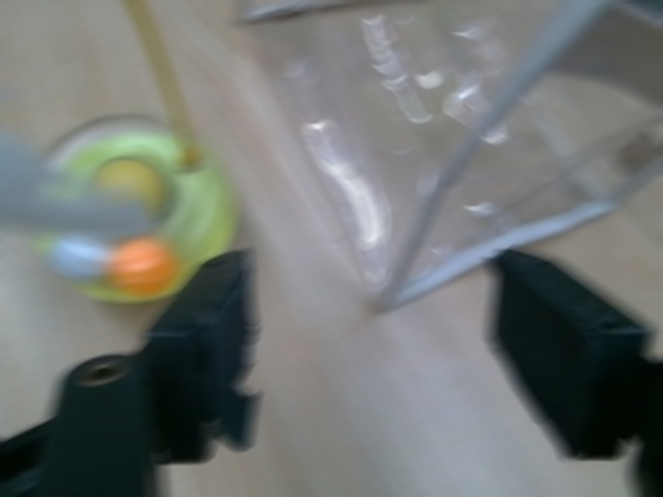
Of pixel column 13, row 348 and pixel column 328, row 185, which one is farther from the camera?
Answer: Pixel column 328, row 185
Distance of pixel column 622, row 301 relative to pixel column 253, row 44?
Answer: Around 0.307 meters
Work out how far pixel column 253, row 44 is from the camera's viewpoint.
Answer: Around 0.326 meters
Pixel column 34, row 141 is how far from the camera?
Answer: Around 0.258 meters
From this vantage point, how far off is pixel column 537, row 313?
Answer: Around 0.082 meters
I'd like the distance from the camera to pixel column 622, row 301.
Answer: Around 0.288 meters
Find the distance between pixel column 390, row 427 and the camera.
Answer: Around 0.226 meters
